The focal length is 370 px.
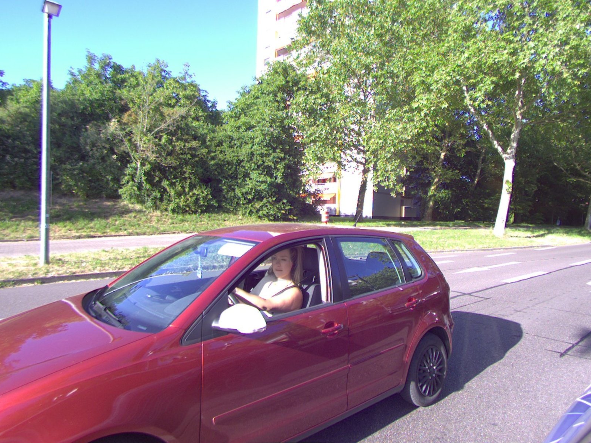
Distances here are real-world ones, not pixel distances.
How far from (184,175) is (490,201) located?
32.4 m

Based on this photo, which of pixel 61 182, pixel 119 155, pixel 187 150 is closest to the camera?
pixel 61 182

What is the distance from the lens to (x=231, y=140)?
23126 millimetres

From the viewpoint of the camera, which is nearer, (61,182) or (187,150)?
(61,182)

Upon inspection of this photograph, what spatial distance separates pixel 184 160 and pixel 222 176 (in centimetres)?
235

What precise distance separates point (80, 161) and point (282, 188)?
1124cm

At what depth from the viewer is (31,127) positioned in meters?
18.3

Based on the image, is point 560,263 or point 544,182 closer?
point 560,263

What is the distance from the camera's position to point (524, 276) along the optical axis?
982 cm

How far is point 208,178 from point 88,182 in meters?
8.09

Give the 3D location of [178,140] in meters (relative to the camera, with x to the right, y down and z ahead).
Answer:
(-6.43, -4.30, 20.01)

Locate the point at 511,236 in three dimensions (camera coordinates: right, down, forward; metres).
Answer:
(12.78, 0.82, 21.79)

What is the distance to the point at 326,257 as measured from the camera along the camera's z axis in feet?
12.6

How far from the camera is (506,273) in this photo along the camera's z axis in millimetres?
10405

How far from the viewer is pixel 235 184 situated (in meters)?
22.4

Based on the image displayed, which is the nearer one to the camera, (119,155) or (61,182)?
(61,182)

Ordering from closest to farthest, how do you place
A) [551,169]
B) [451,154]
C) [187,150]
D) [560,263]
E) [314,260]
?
[314,260] < [560,263] < [187,150] < [451,154] < [551,169]

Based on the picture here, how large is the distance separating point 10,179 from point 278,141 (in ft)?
46.2

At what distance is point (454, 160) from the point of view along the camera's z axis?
39292 millimetres

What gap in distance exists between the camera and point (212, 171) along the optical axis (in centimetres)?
2178

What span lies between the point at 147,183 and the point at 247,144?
6552 millimetres

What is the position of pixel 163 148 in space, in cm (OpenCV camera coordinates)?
(-723, -381, 1992)

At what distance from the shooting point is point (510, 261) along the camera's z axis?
13076 millimetres
